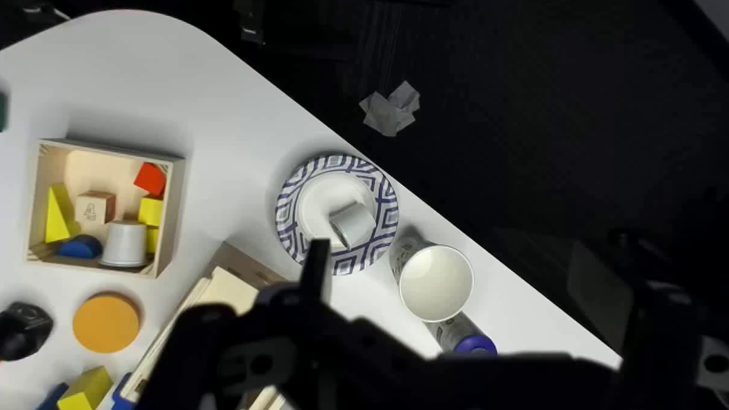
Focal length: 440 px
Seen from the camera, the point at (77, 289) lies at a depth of 52 centimeters.
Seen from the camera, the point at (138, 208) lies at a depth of 51 centimeters.
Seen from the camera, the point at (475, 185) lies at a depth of 130 centimeters.
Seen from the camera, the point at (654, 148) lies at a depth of 139 centimeters.
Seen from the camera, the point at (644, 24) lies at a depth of 131 centimeters.
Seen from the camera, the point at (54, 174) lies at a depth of 48 centimeters.
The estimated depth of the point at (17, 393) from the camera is 53 centimeters.
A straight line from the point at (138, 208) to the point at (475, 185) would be 99 centimeters long.
